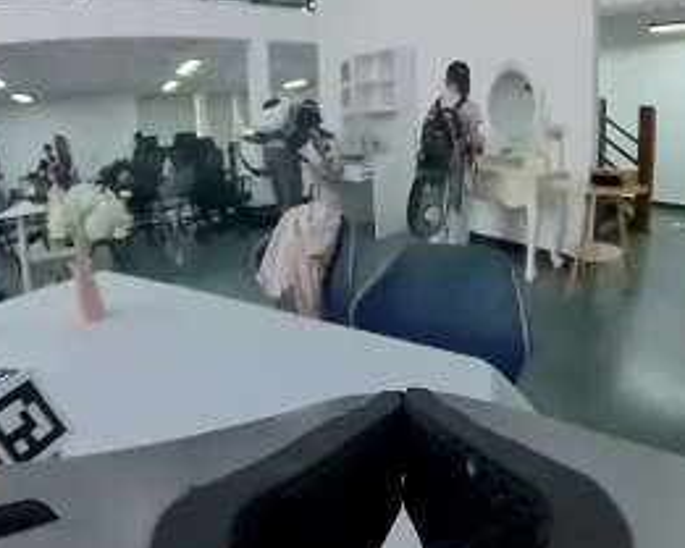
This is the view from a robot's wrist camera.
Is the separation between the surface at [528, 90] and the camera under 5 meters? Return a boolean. True
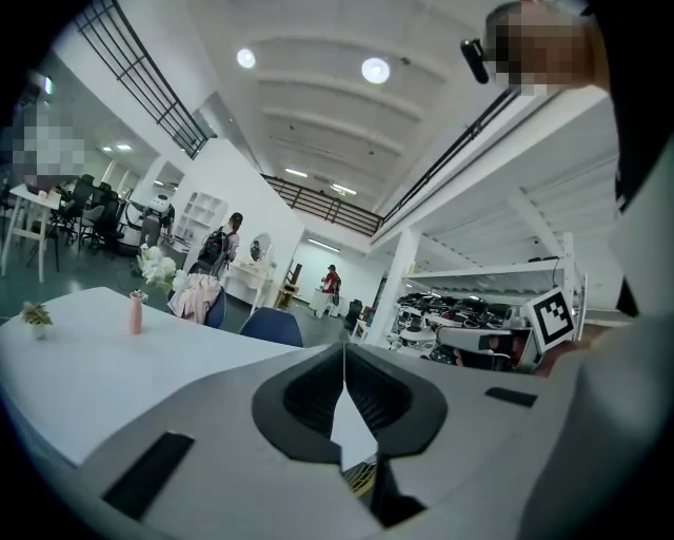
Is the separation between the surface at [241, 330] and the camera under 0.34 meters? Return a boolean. False
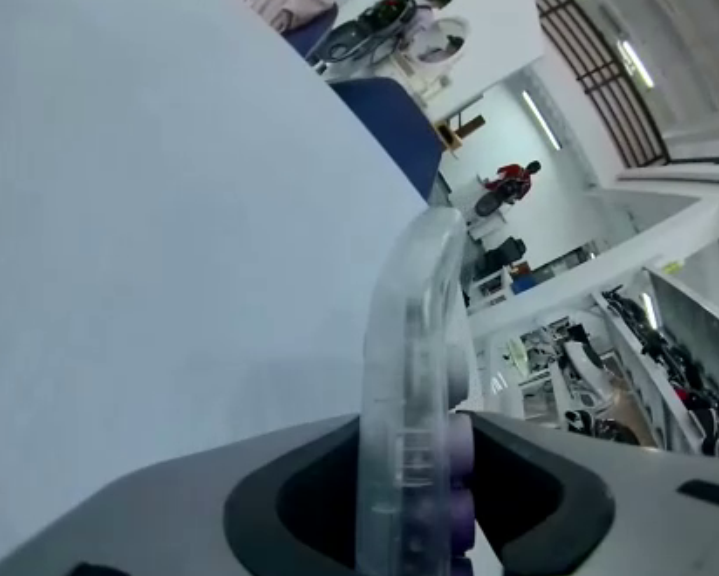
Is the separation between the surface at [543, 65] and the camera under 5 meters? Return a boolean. True
